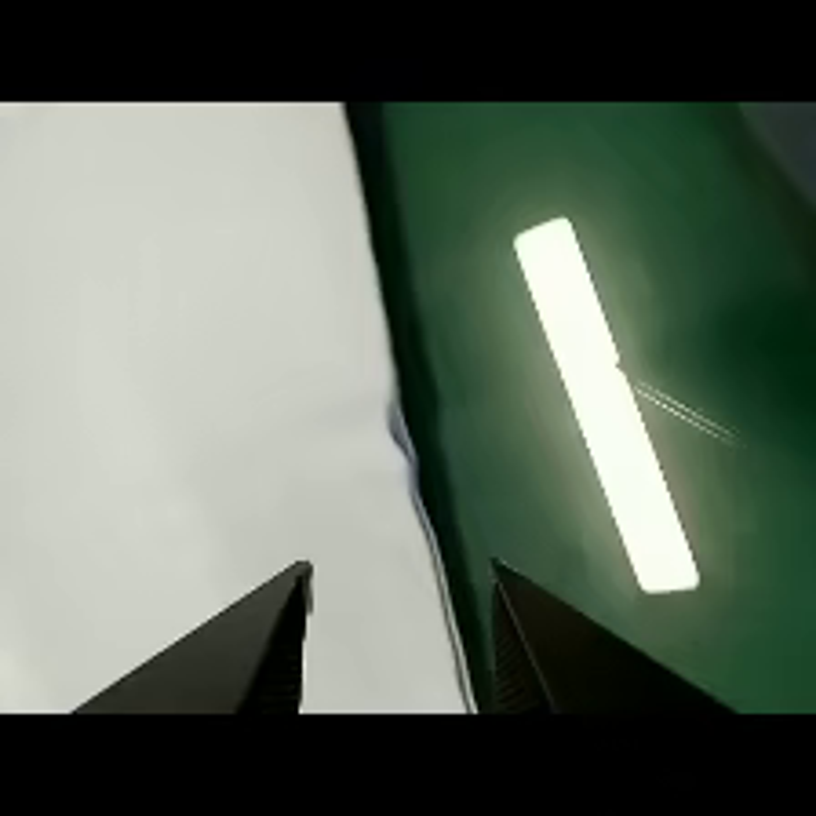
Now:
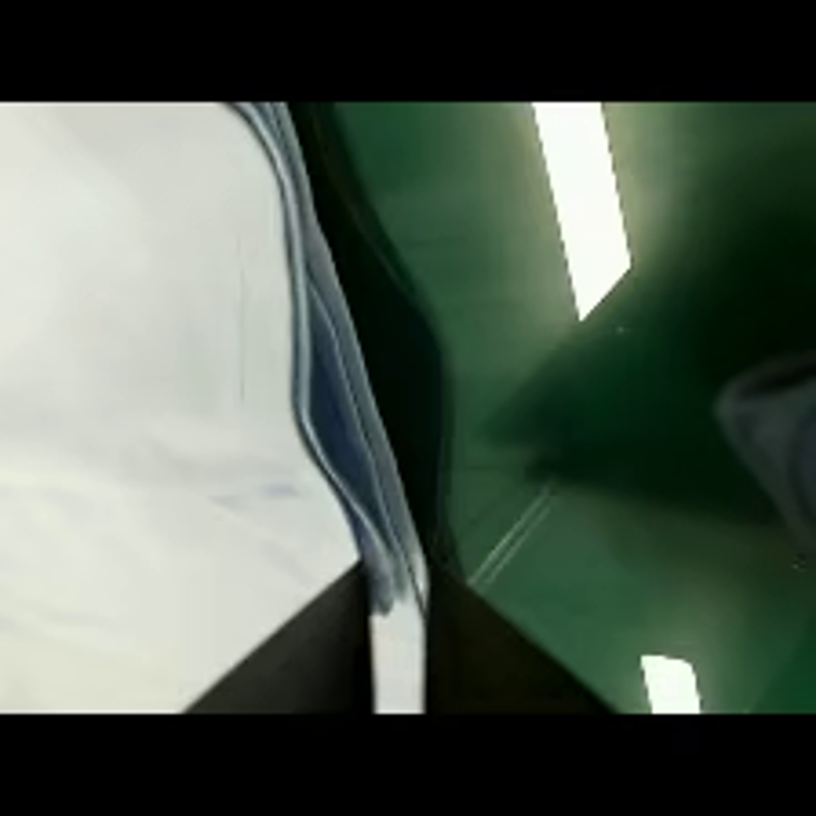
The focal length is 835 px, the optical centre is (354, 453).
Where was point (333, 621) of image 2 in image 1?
on the gripper
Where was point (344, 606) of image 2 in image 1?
on the gripper
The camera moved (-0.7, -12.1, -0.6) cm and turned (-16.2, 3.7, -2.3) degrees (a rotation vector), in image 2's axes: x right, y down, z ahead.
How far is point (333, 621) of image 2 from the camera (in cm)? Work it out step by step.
Same point in image 1: it moves with the camera, so can't triangulate
Estimated depth ≈ 13.5 cm
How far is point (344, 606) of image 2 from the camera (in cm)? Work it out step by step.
Same point in image 1: it moves with the camera, so can't triangulate
Estimated depth ≈ 14.1 cm
